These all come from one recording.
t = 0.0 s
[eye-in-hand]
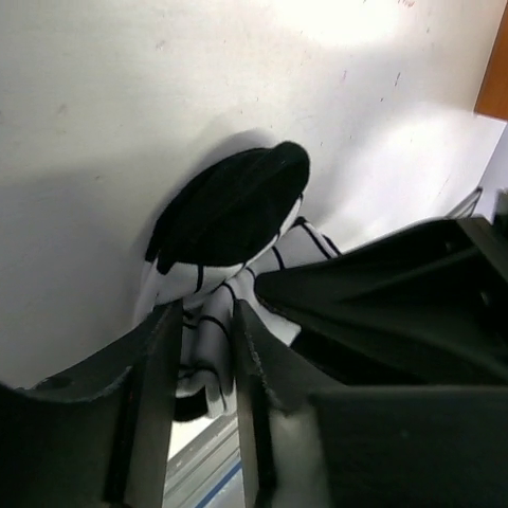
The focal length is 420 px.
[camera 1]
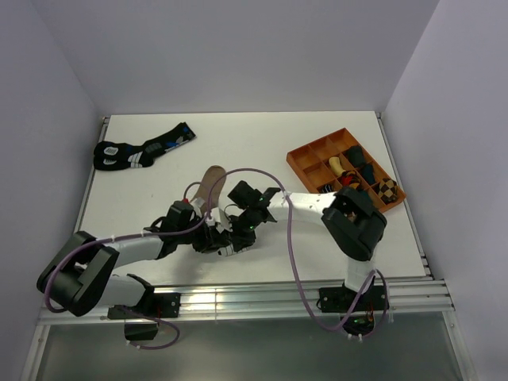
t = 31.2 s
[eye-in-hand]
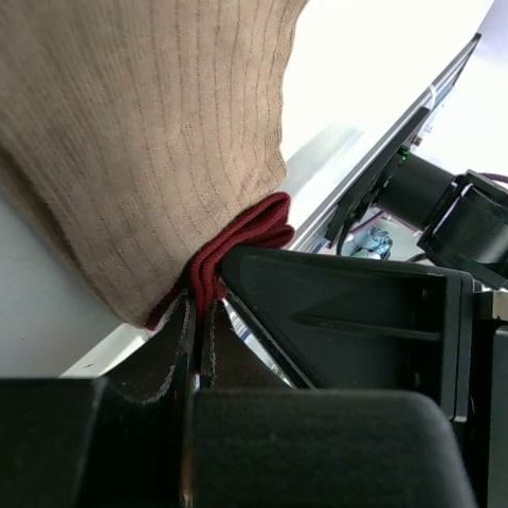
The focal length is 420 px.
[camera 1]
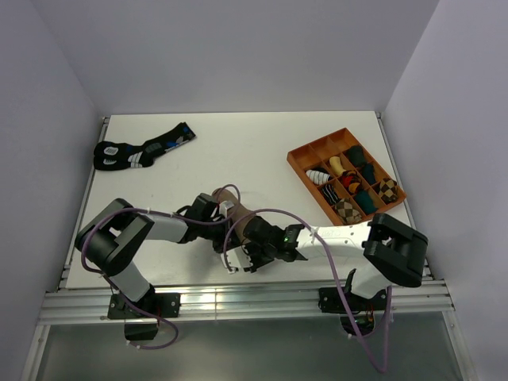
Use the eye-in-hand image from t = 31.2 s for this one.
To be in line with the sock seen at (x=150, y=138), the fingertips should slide 1.0 centimetres left.
